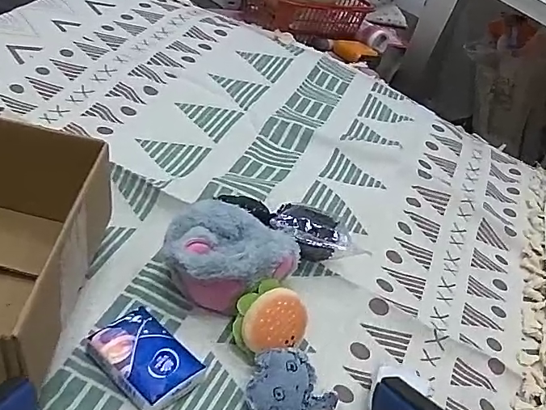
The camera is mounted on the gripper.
If a tool sweeps the blue tissue pack leftward in the camera image, does the blue tissue pack get closer to the grey plush toy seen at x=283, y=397?
Answer: No
If crop_x is updated from the grey plush toy's center x to the blue tissue pack's center x, does the crop move toward the left or right?
Answer: Left
